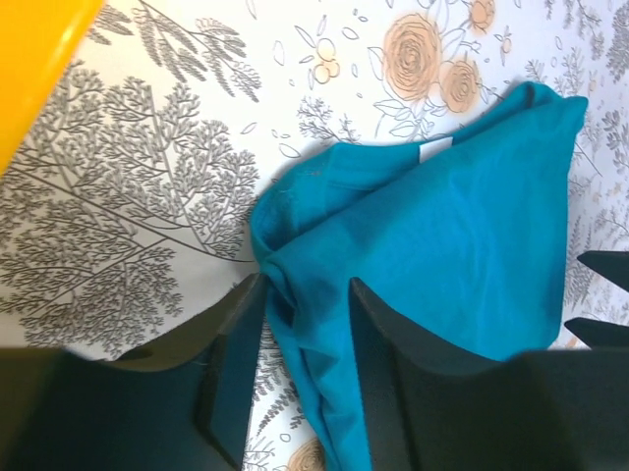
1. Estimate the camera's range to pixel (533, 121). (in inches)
Roughly 8.8 in.
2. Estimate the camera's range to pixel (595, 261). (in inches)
Roughly 11.7 in.
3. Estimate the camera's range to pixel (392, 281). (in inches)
Roughly 7.1 in.
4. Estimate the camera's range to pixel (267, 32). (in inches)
Roughly 5.8 in.
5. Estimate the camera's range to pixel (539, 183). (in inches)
Roughly 9.6 in.
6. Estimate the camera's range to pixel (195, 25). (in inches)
Roughly 5.2 in.
